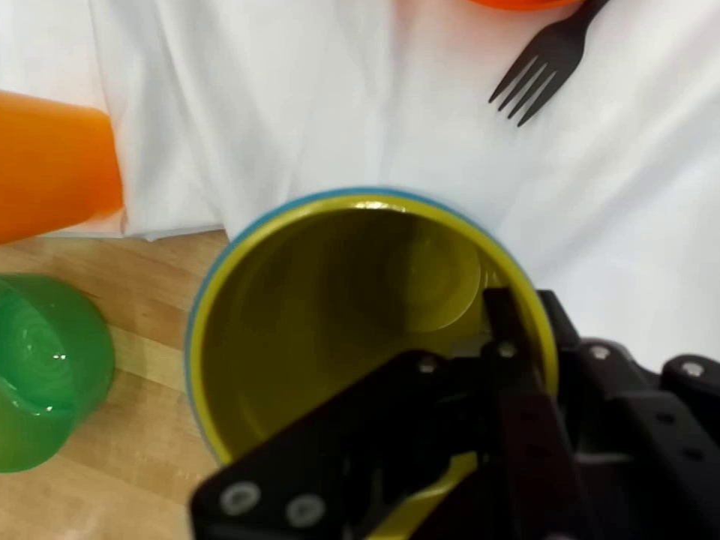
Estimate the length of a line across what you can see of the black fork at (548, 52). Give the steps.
Actual size ≈ 2.6 cm
Opposite edges: (532, 39), (573, 72)
Size in pixels = √((573 - 532)² + (72 - 39)²) = 53 px
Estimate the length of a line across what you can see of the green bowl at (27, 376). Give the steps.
Actual size ≈ 11.3 cm
Opposite edges: (29, 274), (29, 469)
Size in pixels = 469 - 274 = 195 px
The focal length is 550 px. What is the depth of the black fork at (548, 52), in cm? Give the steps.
Depth = focal length × actual size / size in pixels = 550 × 2.6 / 53 = 27.0 cm
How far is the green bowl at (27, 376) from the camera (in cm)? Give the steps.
Depth = focal length × actual size / size in pixels = 550 × 11.3 / 195 = 31.9 cm
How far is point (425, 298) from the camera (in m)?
0.25
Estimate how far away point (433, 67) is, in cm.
27.9
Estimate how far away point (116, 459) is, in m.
0.36
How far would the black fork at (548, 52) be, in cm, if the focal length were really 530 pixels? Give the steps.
Depth = focal length × actual size / size in pixels = 530 × 2.6 / 53 = 26.0 cm
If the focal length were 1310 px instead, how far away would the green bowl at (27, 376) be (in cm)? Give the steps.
Depth = focal length × actual size / size in pixels = 1310 × 11.3 / 195 = 75.9 cm
